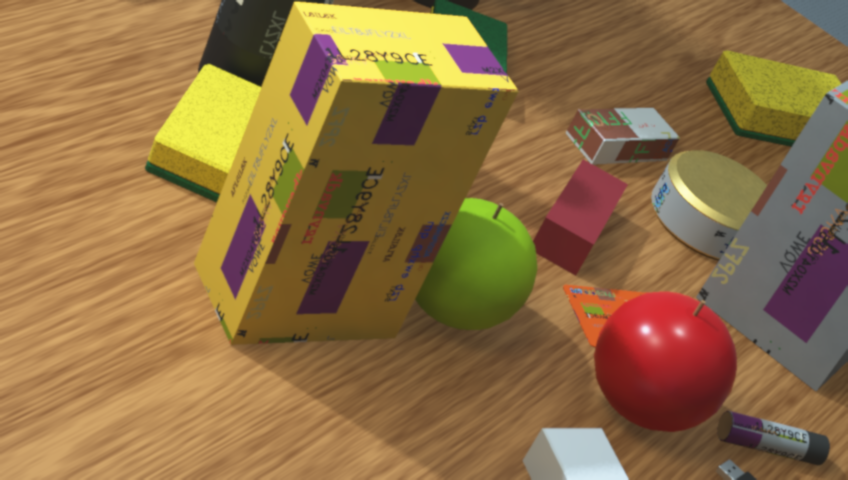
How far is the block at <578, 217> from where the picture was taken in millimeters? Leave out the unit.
1014
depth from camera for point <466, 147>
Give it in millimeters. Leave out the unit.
812
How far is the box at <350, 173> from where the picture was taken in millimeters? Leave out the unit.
791
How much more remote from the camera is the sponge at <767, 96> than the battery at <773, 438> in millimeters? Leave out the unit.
299
